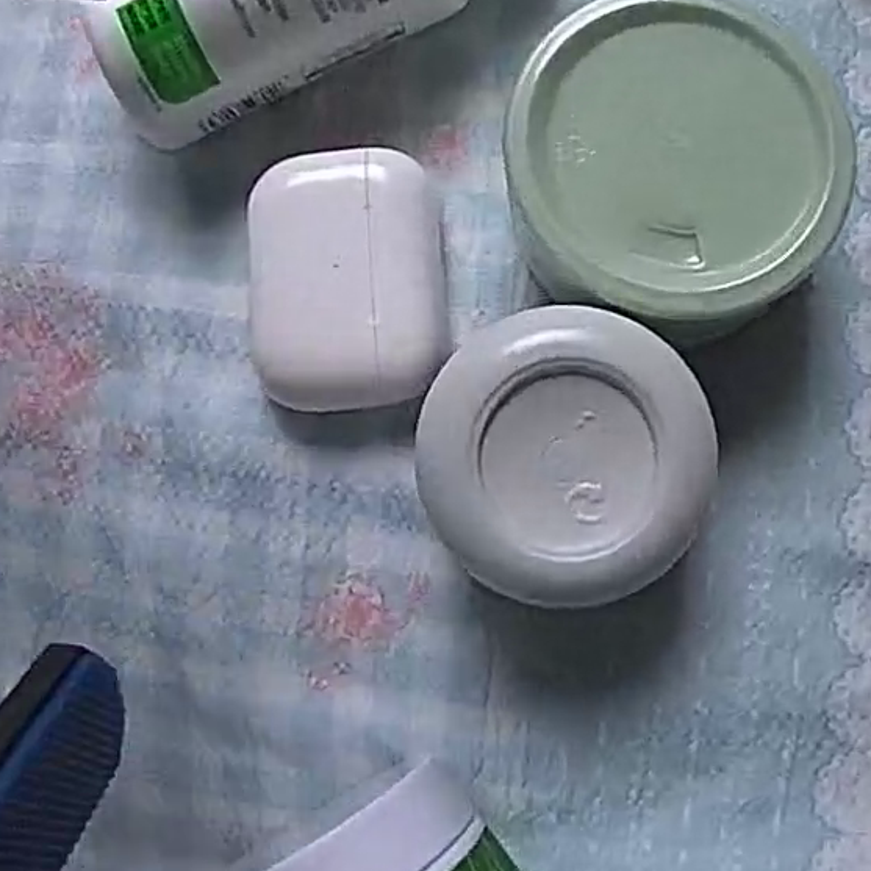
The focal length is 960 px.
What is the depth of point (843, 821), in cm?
19.6
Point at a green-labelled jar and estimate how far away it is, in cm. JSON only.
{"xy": [677, 152], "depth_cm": 18.0}
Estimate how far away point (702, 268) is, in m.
0.177
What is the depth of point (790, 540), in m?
0.204
